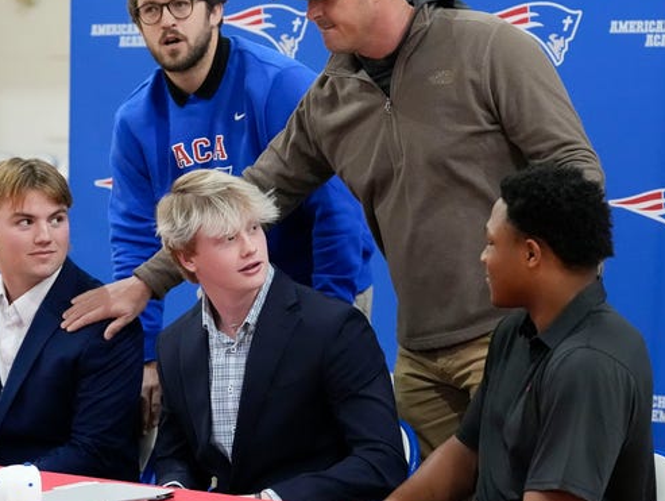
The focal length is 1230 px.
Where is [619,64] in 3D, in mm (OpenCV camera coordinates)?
(886, -574, 3797)

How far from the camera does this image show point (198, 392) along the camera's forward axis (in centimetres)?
278

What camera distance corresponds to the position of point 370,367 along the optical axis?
2.74 meters

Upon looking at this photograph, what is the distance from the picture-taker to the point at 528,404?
230 cm

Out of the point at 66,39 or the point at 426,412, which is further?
the point at 66,39

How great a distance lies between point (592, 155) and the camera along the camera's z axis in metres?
2.79

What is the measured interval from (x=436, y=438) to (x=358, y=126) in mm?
833

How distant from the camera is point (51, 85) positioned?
39.2 feet

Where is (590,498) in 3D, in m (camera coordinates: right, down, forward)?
(0.44, 0.42, 2.12)

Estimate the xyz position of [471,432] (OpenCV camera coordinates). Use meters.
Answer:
(0.29, 0.38, 2.55)

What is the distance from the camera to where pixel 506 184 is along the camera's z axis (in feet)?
7.85

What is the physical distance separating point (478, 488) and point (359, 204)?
4.10ft

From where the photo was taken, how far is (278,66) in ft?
11.4

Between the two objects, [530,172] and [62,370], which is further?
[62,370]

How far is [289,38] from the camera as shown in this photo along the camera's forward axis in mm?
4392

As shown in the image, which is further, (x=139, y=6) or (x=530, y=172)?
(x=139, y=6)

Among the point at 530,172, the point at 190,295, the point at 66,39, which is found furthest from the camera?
the point at 66,39

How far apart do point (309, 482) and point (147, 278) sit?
2.63 feet

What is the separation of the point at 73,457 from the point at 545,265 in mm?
1261

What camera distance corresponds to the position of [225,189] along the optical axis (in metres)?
2.76

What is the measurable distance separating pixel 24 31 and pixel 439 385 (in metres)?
9.79

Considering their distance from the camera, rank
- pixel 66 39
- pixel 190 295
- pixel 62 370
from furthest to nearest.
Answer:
pixel 66 39, pixel 190 295, pixel 62 370

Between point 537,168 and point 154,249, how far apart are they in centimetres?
157
